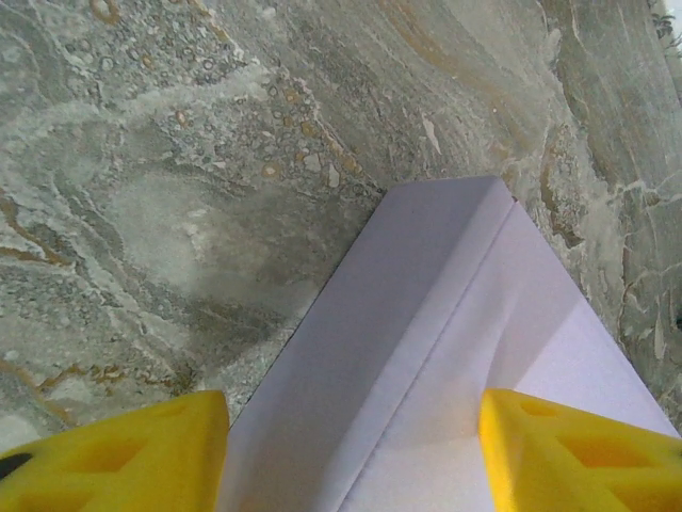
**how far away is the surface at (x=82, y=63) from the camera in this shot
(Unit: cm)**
8.1 cm.

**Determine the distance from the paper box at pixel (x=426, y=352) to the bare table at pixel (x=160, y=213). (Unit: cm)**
6.4 cm.

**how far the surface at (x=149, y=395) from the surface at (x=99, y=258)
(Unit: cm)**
3.3 cm.

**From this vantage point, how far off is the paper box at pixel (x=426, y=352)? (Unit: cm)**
8.2 cm.

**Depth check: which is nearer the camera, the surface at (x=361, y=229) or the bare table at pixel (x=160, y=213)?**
The bare table at pixel (x=160, y=213).

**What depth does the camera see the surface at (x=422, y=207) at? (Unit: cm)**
10.8 cm.

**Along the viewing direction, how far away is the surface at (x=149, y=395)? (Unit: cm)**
9.4 cm.

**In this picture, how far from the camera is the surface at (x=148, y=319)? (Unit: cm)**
9.2 cm.

